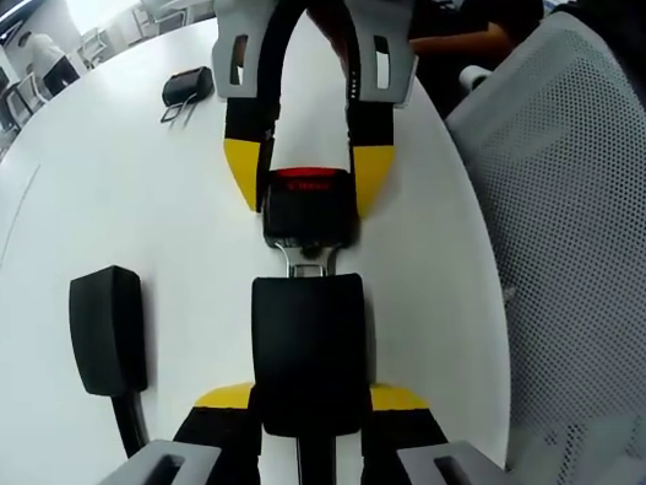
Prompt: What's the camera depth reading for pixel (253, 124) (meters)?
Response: Around 0.119 meters

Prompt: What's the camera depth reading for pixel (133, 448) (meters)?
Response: Around 0.083 meters

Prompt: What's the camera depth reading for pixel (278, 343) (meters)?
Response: Around 0.098 meters

